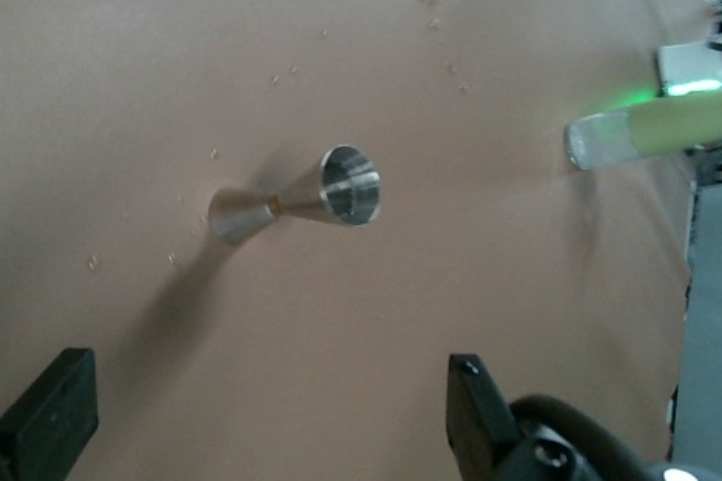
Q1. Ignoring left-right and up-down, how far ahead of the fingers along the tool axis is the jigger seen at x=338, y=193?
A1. 18.3 cm

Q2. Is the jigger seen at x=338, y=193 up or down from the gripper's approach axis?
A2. up

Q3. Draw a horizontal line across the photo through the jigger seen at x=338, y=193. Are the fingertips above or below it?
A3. below

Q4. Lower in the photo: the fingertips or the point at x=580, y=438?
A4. the point at x=580, y=438

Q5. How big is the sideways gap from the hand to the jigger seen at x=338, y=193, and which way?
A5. 2.6 cm to the right

